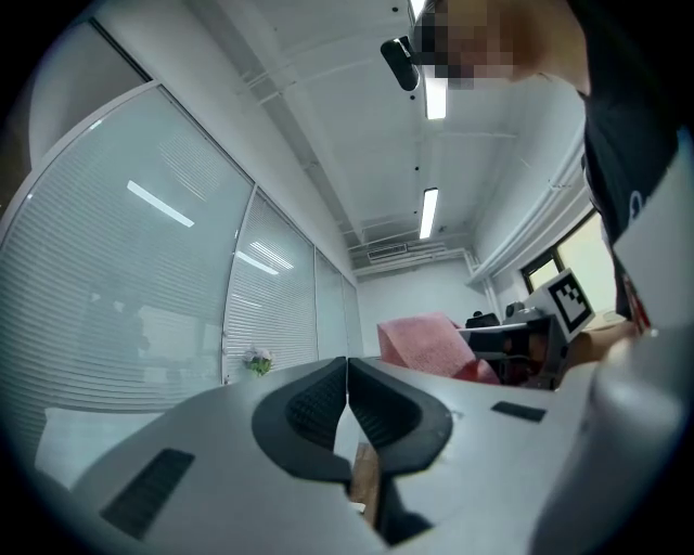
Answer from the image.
The image puts point (299, 261) at a depth of 1.76 meters.
The z-distance from the camera to point (410, 262) is 3.82 meters.
Point (286, 140) has a depth from the camera of 1.83 meters.
Along the camera's viewing axis, point (400, 287) is 4.00 meters out.
The distance from the camera to point (339, 138) is 1.86 meters.
Of the pair point (418, 189) and point (205, 301), the one farther out is point (418, 189).
The segment joining point (339, 138) and point (286, 140) has a length of 0.75 meters.
